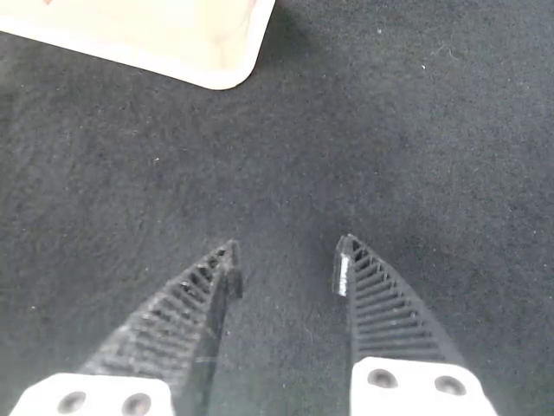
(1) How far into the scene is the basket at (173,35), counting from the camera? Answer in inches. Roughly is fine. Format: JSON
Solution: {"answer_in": 8}
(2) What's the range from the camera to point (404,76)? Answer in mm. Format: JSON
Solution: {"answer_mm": 199}
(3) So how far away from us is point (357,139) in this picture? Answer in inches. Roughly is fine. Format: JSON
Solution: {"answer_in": 8}
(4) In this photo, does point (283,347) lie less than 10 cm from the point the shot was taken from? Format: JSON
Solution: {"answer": false}
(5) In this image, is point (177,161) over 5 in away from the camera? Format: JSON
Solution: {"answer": true}
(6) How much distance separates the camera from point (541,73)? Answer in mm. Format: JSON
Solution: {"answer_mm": 201}
